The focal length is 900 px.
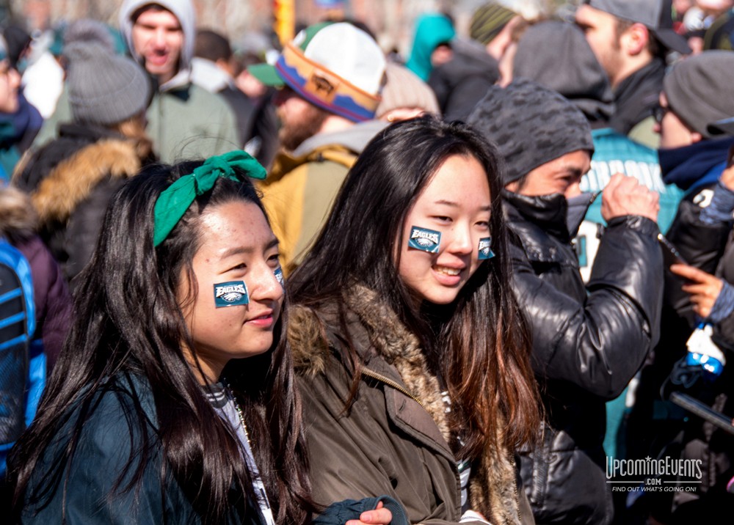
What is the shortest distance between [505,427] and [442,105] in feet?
17.1

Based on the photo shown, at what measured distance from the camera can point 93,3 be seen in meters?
26.9

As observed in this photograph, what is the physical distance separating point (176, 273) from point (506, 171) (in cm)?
161

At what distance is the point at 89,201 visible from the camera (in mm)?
4008

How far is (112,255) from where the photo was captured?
7.15ft

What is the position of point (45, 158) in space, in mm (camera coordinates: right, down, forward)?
(-1553, -502, 4355)

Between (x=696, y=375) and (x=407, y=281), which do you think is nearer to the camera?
(x=407, y=281)

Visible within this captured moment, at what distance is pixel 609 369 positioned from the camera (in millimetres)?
2945

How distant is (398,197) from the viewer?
8.78 ft

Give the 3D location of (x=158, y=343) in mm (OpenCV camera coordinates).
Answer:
(-490, 190, 2111)

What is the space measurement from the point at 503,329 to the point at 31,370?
1.67 metres

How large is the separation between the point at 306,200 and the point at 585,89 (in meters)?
1.84

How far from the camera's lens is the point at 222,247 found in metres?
2.18

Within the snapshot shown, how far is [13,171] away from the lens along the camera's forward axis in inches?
217

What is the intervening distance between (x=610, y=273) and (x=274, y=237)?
135 cm

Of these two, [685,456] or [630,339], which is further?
[685,456]

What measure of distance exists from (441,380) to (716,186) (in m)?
1.68

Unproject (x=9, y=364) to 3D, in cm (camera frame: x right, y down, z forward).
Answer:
(-118, 34, 296)

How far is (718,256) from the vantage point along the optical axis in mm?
3799

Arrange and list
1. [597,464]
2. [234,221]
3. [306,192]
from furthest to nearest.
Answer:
[306,192] > [597,464] > [234,221]

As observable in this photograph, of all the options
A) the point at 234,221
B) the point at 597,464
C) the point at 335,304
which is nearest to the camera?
the point at 234,221

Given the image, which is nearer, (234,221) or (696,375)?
(234,221)

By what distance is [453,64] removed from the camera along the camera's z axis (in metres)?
7.61
